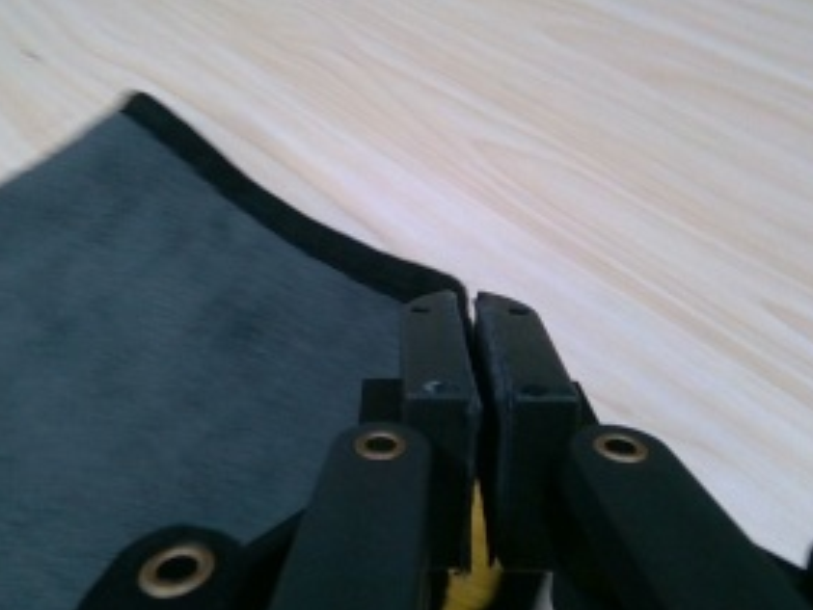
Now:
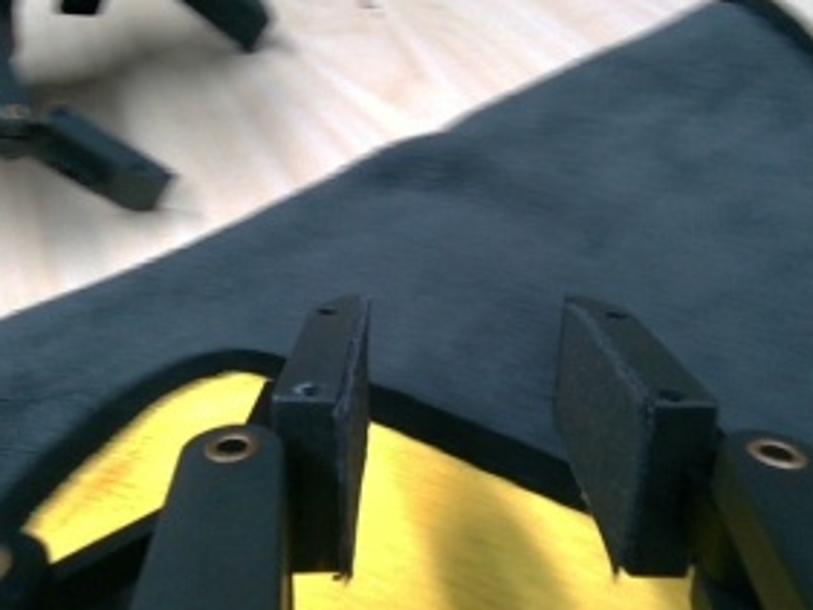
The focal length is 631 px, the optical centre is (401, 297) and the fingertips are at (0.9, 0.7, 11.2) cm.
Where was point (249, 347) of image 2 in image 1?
out of view
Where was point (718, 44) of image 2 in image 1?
[111, 163]
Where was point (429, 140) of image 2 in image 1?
out of view
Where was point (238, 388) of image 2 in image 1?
out of view
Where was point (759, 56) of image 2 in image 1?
[149, 171]
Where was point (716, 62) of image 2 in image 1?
[107, 183]
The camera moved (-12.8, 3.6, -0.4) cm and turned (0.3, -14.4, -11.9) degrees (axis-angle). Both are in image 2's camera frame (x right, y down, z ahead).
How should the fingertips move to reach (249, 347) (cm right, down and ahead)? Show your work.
In image 1: out of view, so can't triangulate
Depth ≈ 17.0 cm
Right of the camera = (x - centre x) * depth / focal length = (249 - 401) * 17.0 / 631 = -4.1 cm
Down from the camera = (y - centre y) * depth / focal length = (347 - 297) * 17.0 / 631 = 1.3 cm
Offset = (right, down, depth) - fingertips = (-4.1, 1.3, 17.0) - (0.9, 0.7, 11.2) = (-5.0, 0.6, 5.8) cm
Between the fingers? no
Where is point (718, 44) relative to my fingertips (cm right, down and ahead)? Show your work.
In image 1: (111, 163)
Lens distortion: small
With the camera's turn undone = (111, 163) rotated by (-0.3, 14.4, 11.9) degrees = (316, 139)
Disparity in x = 316 - 718 = -402 px
Pixels from centre = 316 - 401 = -85 px
Depth = (focal length * move right - pixels from centre * move ahead) / disparity = (631 * (-12.8) - (-85) * (-0.4)) / (-402) = (-8076.8 - 34) / (-402) = -8110.8 / (-402) = 20.2 cm
Right of the camera ≈ 10.3 cm
Down from the camera ≈ -8.2 cm
Offset = (right, down, depth) - fingertips = (10.3, -8.2, 20.2) - (0.9, 0.7, 11.2) = (9.4, -8.9, 9.0) cm
Between the fingers? no
